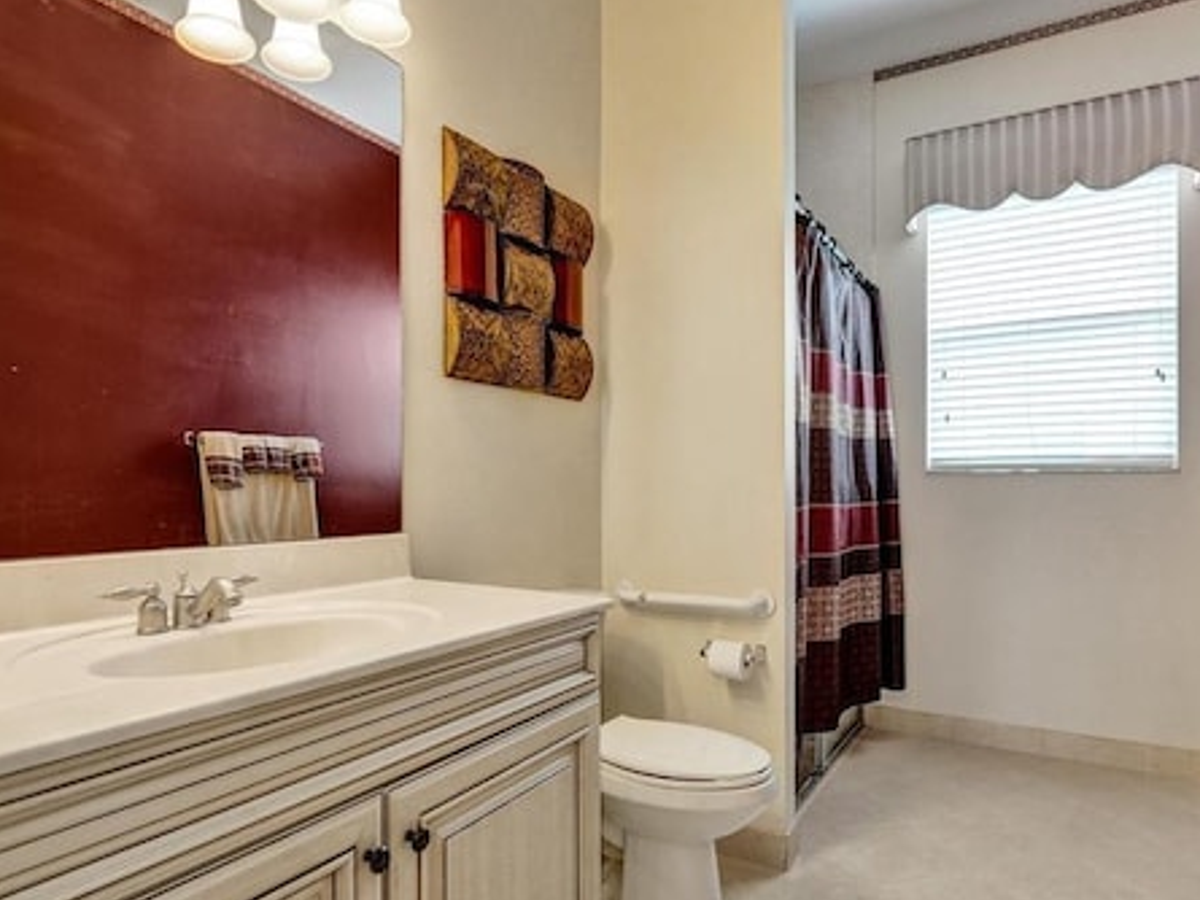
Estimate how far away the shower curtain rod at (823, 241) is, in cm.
233.8
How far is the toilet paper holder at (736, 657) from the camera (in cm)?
207.3
